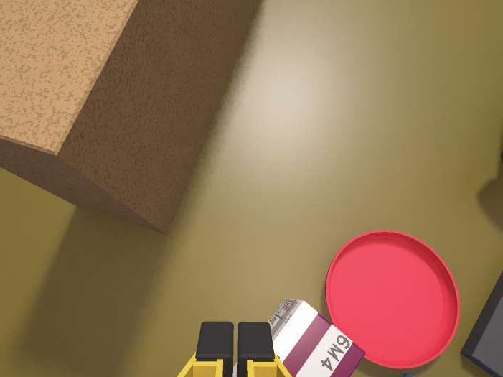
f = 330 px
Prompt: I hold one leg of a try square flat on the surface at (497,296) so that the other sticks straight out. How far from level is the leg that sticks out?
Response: 1°

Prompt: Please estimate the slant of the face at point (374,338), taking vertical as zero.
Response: 90°

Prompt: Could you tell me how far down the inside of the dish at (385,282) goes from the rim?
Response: 8 mm

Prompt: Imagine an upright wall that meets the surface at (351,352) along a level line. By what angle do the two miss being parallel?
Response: 90°

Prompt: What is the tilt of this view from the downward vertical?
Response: 18°

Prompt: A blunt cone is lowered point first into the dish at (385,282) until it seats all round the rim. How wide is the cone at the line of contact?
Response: 70 mm

